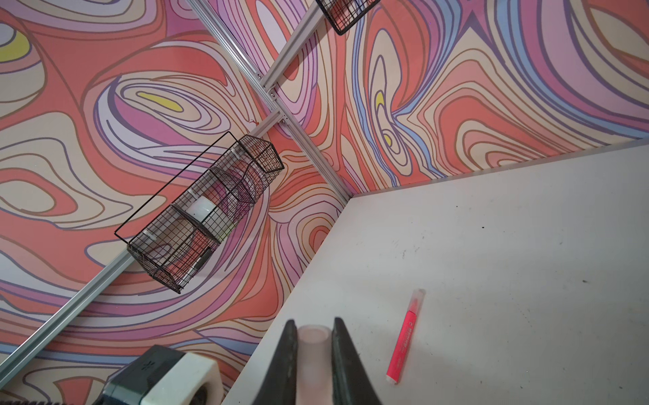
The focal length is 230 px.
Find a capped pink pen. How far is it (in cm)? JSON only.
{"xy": [406, 339], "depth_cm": 34.9}
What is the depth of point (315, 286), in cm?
60.3
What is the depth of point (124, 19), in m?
0.55
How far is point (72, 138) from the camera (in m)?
0.49
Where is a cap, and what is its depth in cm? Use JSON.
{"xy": [314, 351], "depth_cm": 7.5}
